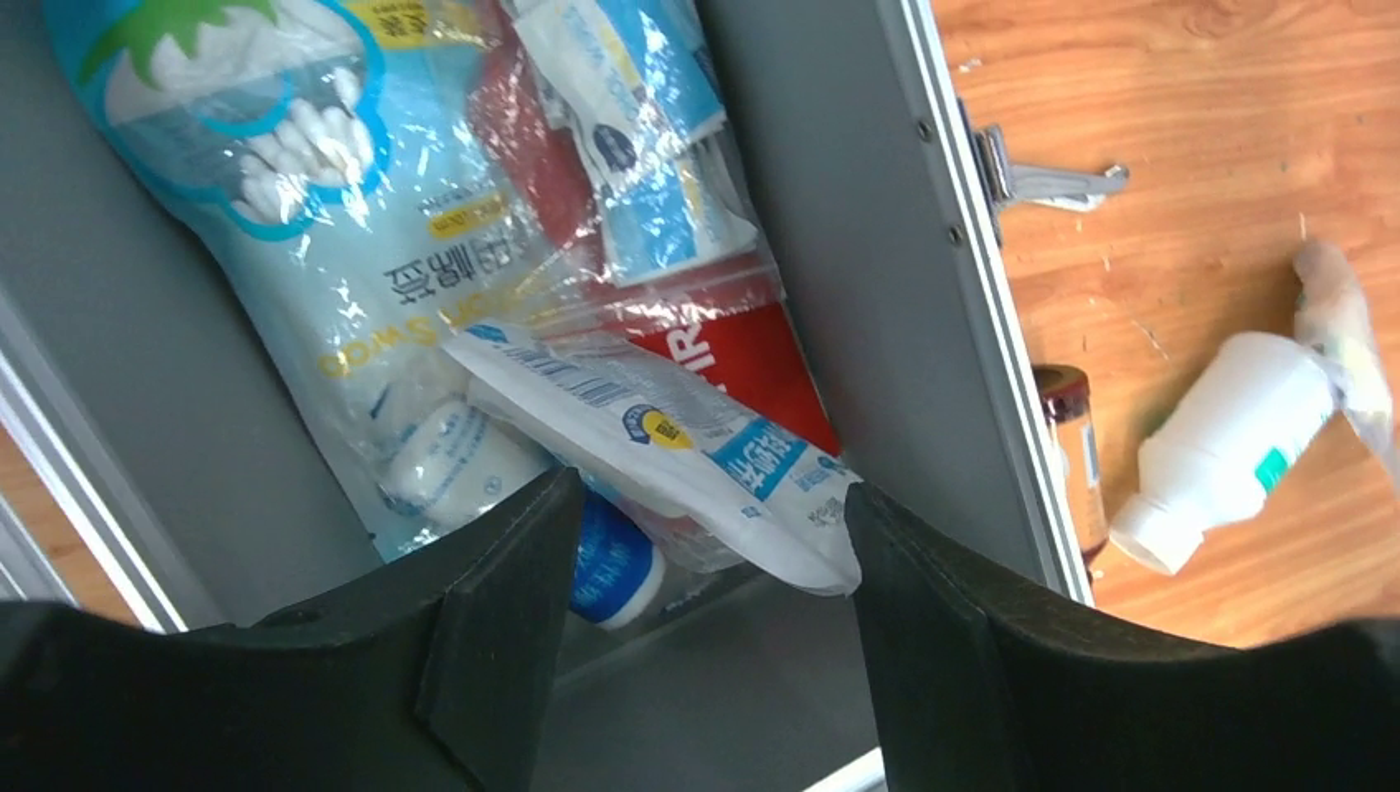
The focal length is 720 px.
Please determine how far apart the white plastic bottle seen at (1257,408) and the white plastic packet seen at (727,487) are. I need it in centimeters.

~23.2 cm

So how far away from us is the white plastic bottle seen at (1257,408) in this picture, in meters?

About 0.269 m from the camera.

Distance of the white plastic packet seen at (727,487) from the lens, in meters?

The camera is 0.163 m from the white plastic packet seen at (727,487).

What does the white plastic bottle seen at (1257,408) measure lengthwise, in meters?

Around 0.102 m long.

